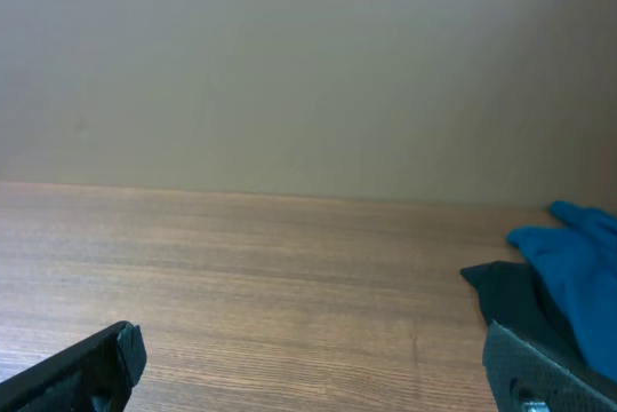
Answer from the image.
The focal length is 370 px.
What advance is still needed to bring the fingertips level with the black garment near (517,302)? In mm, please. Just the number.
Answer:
225
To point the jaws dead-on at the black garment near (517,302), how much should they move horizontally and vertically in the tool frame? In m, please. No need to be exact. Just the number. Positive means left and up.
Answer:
[-0.20, -0.17]
